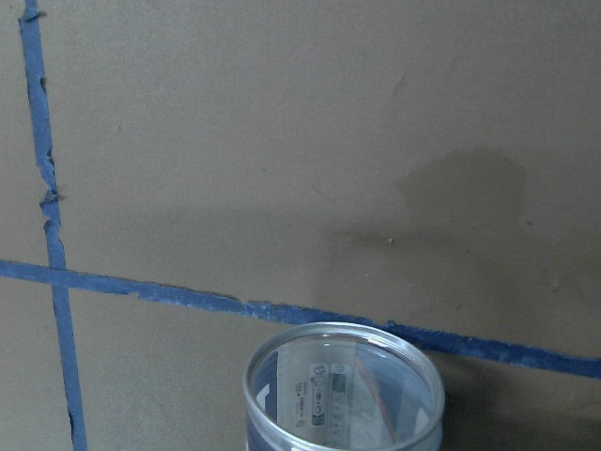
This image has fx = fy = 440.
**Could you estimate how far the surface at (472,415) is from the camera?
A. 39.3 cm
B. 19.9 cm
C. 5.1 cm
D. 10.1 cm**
B.

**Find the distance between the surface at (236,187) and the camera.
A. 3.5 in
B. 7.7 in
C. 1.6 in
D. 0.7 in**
B.

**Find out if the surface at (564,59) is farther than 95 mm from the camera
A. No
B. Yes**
B.

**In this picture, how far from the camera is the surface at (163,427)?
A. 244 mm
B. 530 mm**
A.

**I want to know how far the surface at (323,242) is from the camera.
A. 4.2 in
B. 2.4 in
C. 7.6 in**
C.

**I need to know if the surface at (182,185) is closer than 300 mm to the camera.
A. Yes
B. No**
A.

